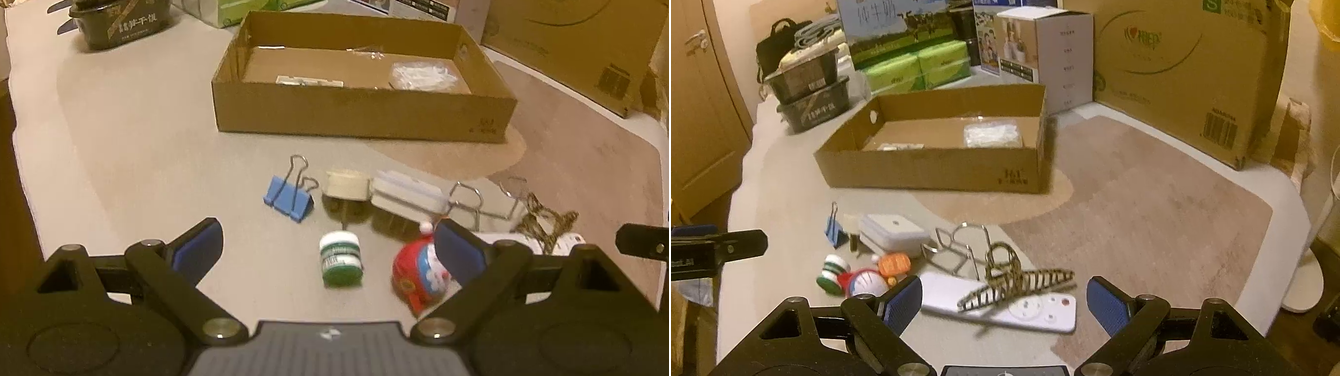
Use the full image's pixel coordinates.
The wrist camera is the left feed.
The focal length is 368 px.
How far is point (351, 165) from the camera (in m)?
0.367
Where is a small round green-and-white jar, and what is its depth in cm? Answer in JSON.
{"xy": [341, 259], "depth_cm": 25.0}
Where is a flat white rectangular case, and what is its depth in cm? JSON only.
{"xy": [406, 195], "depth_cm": 27.4}
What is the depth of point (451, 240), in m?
0.121
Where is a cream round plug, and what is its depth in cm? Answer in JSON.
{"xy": [347, 185], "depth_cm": 29.3}
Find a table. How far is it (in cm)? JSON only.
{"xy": [143, 137], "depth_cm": 37.5}
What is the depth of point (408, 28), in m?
0.533
